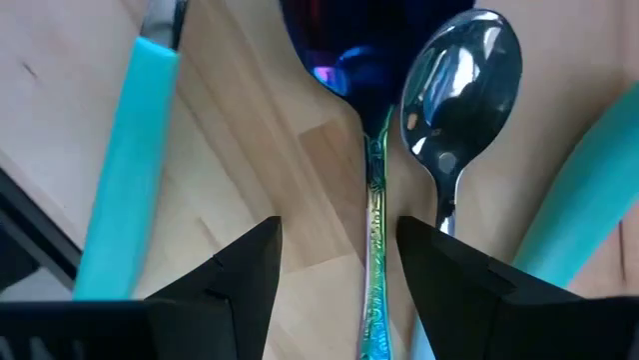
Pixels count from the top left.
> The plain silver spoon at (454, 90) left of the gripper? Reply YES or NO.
NO.
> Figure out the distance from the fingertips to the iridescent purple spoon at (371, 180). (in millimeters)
23
